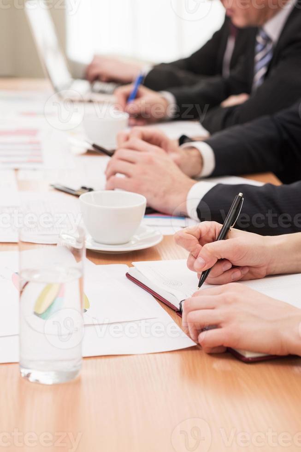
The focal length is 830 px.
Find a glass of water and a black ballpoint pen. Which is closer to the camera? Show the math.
Glass of water: at (50, 306), depth ≈ 84.3 cm
Black ballpoint pen: at (226, 228), depth ≈ 105.6 cm
Depths: 84.3 < 105.6
Closer: glass of water
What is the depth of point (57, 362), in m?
0.84
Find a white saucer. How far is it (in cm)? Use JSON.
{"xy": [132, 245], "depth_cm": 117.9}
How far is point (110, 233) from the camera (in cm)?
116.2
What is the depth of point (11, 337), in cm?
91.9
